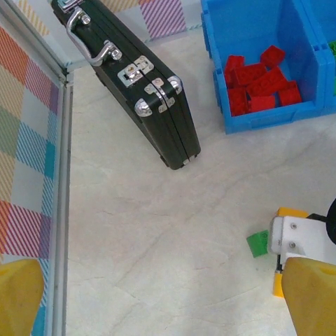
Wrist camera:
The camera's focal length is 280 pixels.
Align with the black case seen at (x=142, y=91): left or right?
Left
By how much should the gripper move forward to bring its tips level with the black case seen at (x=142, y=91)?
About 0.260 metres
